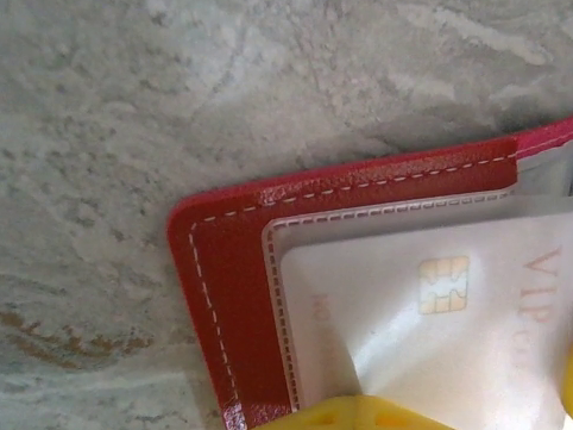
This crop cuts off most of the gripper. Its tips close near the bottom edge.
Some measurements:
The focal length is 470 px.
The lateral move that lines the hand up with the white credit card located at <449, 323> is 1.7 centimetres right.
